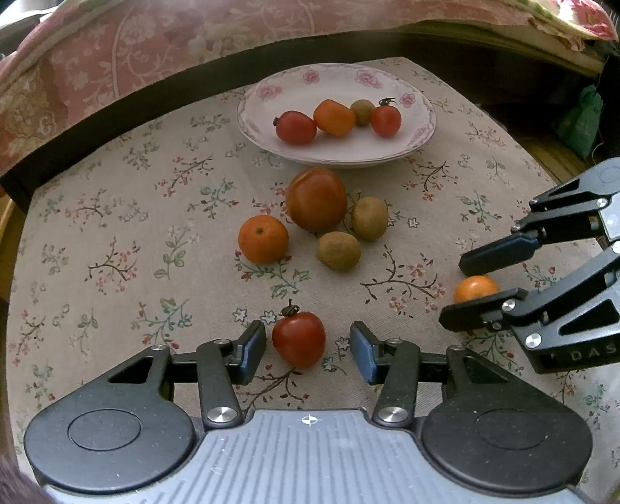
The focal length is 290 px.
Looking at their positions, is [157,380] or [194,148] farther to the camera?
[194,148]

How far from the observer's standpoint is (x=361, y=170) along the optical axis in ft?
0.766

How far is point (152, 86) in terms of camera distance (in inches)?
10.19

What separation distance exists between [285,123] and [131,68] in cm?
21.4

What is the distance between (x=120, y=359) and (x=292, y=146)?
0.714ft

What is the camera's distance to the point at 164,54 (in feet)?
0.777

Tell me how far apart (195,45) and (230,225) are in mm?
234

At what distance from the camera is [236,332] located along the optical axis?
171mm

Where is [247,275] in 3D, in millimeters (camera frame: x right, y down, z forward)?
(-41, 10, 191)

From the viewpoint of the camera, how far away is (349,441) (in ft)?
0.163

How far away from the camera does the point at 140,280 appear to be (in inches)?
7.44

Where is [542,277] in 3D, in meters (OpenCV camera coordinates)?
(0.190, 0.013, 0.179)

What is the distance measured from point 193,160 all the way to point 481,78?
22.70 inches

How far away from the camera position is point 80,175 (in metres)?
0.256

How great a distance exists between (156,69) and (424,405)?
0.403m

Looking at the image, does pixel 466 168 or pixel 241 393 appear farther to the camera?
pixel 466 168

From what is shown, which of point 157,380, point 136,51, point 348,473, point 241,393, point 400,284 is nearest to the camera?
point 348,473

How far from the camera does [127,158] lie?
0.262 metres

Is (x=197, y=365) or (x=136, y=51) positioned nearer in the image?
(x=197, y=365)

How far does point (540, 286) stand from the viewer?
176 millimetres

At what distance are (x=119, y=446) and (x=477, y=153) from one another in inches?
13.02

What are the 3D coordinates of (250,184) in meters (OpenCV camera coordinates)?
(-0.049, -0.064, 0.232)

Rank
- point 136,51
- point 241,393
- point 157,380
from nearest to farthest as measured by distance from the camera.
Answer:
point 157,380 < point 241,393 < point 136,51
